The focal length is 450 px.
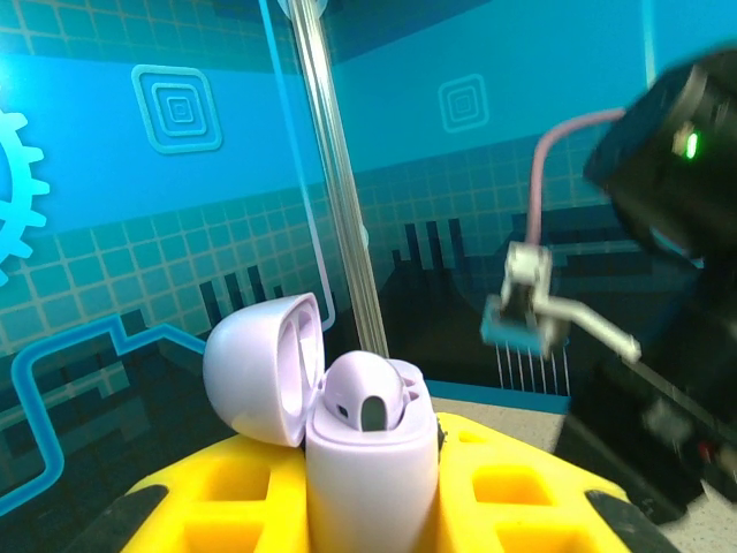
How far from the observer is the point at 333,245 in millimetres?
849

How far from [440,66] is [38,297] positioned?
0.62m

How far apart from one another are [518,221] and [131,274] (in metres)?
0.55

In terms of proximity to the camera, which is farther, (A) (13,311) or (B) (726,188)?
(A) (13,311)

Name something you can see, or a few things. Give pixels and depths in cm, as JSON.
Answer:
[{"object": "purple charging case", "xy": [371, 460], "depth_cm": 6.8}]

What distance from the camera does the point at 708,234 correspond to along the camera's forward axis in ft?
0.58

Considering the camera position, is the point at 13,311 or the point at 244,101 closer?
the point at 13,311

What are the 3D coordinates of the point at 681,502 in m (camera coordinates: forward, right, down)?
(0.185, 0.131, 0.095)

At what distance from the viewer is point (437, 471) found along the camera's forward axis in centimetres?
7.3

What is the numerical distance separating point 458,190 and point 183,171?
0.42m

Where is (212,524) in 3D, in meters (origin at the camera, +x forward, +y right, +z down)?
(0.063, -0.022, 0.035)

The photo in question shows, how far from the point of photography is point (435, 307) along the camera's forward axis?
0.82 metres

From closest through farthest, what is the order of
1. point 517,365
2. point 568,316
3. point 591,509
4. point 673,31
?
point 591,509 → point 568,316 → point 673,31 → point 517,365

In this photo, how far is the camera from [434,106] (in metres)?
0.71

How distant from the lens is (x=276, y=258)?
29.22 inches

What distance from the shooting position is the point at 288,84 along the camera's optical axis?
774mm

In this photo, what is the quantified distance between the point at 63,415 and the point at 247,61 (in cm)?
56.0

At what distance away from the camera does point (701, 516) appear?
1.458 ft
